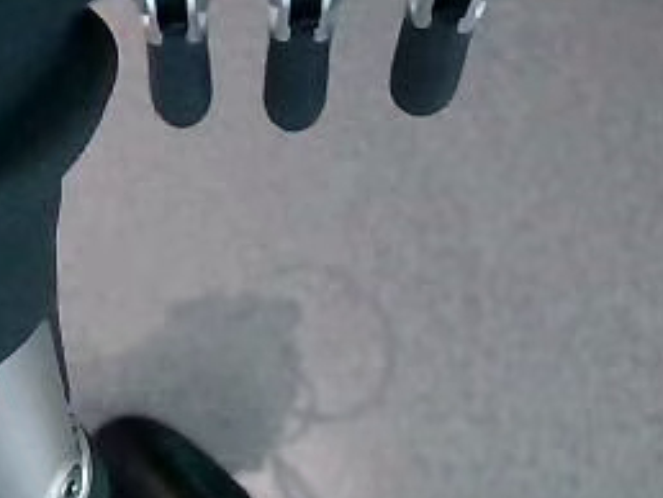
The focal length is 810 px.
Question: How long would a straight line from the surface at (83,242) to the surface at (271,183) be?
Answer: The estimated distance from the surface at (271,183) to the surface at (83,242) is 12.7 centimetres.

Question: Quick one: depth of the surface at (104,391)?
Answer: The surface at (104,391) appears at a camera distance of 47.8 centimetres.

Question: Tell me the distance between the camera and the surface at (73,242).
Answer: In this image, the depth of the surface at (73,242) is roughly 50.1 centimetres.

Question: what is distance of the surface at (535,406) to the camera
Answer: The distance between the lens and the surface at (535,406) is 50.4 centimetres.

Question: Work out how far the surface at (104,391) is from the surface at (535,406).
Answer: Going straight from the surface at (104,391) to the surface at (535,406) covers 25.9 centimetres.

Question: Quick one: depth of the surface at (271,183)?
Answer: The distance from the camera to the surface at (271,183) comes out to 52.7 centimetres.

